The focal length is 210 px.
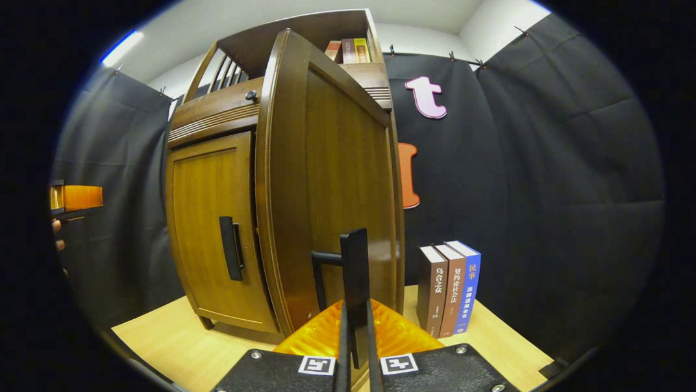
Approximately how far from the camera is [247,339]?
1.450 feet

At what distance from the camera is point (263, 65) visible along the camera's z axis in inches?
30.13

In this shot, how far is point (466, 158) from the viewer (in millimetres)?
894

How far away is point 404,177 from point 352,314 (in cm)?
89.0

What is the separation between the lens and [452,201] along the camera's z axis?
2.961 feet

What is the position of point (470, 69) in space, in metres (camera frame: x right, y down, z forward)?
(0.774, -0.926, 0.919)

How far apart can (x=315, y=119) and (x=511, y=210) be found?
1.072 meters

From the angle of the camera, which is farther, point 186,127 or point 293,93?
point 186,127

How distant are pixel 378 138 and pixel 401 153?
64.5 centimetres

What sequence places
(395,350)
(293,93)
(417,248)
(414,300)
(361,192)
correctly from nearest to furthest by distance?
(395,350) → (293,93) → (361,192) → (414,300) → (417,248)

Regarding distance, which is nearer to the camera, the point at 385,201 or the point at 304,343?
the point at 304,343

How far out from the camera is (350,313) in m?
0.114

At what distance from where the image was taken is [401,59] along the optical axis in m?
0.967

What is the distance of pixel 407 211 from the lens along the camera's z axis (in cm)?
94.2

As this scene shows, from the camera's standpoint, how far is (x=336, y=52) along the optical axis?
0.566m

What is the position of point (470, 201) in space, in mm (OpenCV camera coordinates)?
(593, 24, 883)

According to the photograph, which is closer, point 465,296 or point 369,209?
point 369,209

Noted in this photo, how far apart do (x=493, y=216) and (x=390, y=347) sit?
1.049 metres

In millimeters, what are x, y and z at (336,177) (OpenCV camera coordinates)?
(-12, -21, 215)

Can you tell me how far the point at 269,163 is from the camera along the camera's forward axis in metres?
0.137

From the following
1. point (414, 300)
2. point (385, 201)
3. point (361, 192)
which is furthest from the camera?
point (414, 300)

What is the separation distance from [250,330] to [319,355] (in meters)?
0.682

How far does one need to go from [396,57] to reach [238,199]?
4.047ft
